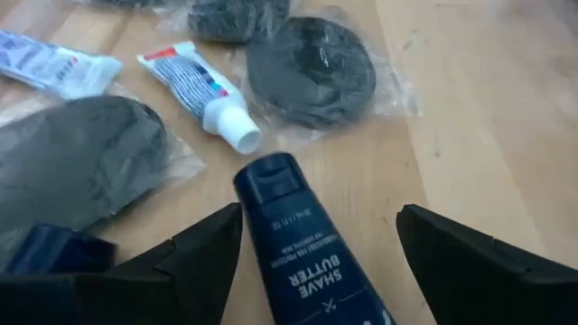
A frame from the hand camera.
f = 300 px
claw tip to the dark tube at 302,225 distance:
0.9 centimeters.
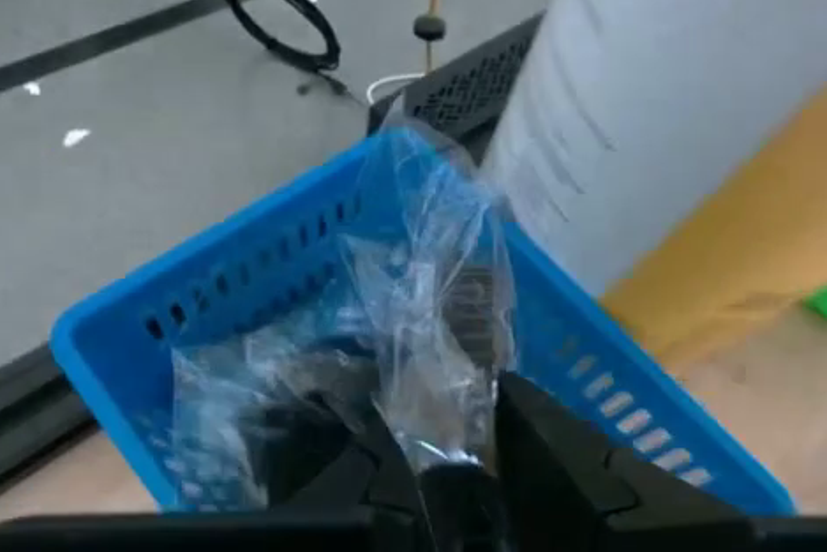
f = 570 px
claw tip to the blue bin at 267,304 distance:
9.2 centimeters.
